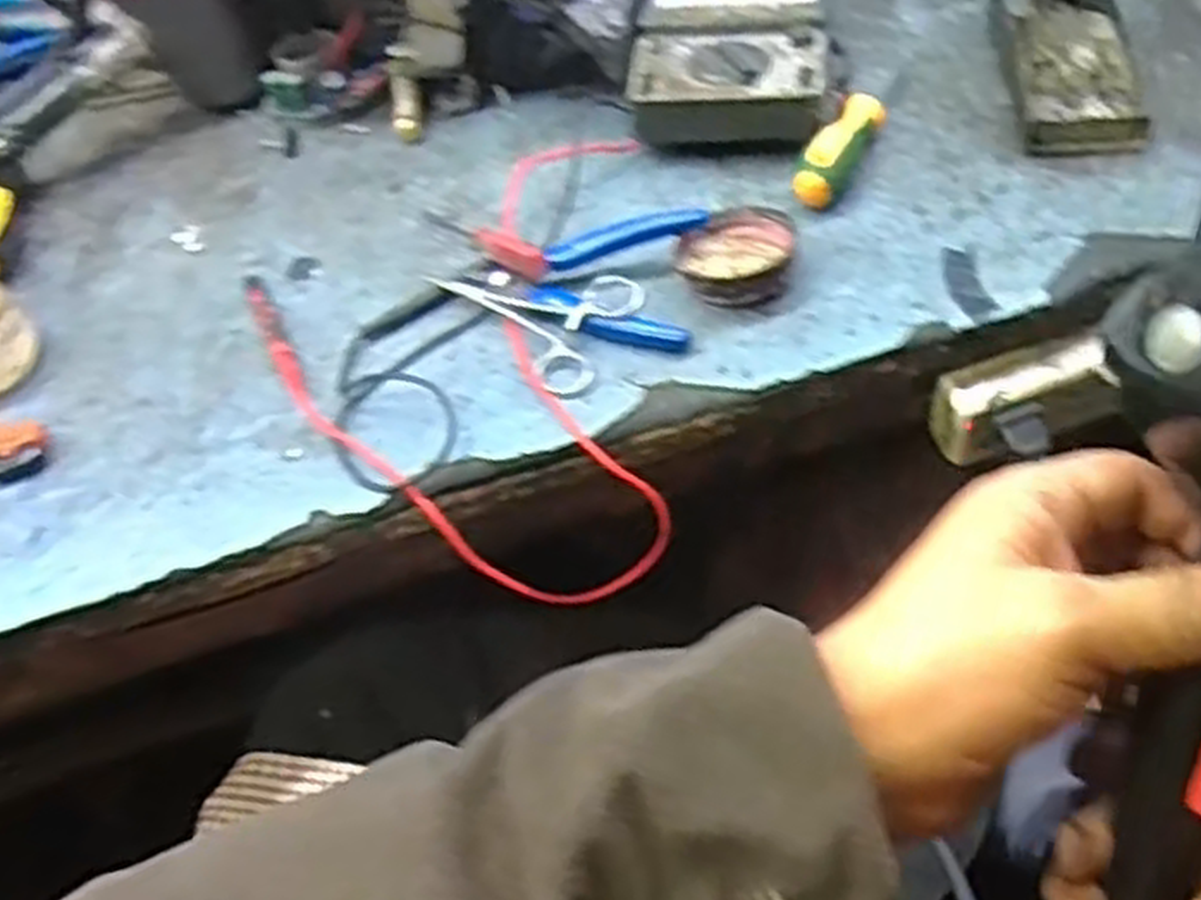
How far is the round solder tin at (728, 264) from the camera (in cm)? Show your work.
Opposite edges: (674, 254), (796, 254)
Real span ≈ 6.2 cm
Span in pixels = 796 - 674 = 122 px
Focal length ≈ 1110 px
Distance = focal length * real span / span in pixels = 1110 * 6.2 / 122 = 56.4 cm
